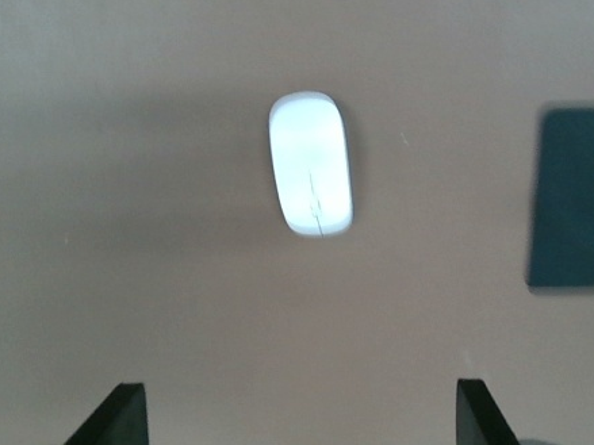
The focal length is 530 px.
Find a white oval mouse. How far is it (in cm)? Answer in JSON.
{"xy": [307, 129], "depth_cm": 40.7}
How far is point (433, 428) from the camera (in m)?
0.51
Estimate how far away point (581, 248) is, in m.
0.44
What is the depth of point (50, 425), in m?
0.53
